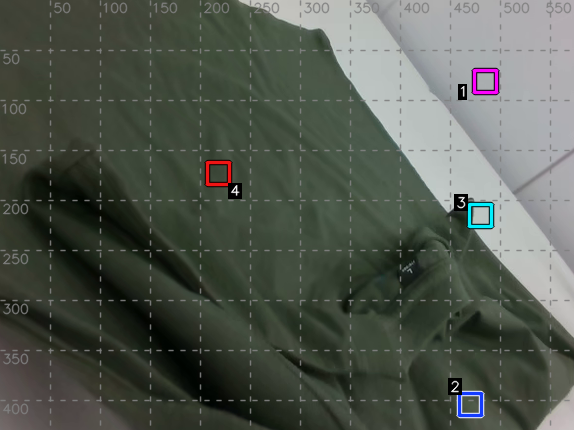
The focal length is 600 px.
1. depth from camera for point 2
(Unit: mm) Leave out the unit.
383
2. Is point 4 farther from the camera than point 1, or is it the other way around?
point 1
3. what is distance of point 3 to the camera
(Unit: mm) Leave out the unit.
699
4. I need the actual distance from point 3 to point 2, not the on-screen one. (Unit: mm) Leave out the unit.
355
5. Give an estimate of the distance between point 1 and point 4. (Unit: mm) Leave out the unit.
728
